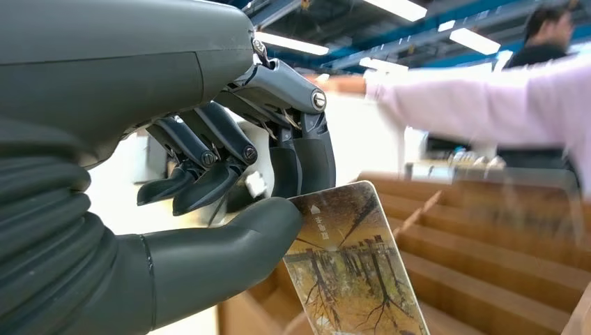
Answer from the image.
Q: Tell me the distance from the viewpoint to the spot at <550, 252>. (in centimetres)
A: 15
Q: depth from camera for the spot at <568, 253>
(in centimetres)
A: 15
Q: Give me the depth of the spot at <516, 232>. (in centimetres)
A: 17
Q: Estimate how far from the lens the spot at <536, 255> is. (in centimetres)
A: 16
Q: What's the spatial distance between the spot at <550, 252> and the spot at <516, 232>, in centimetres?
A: 2
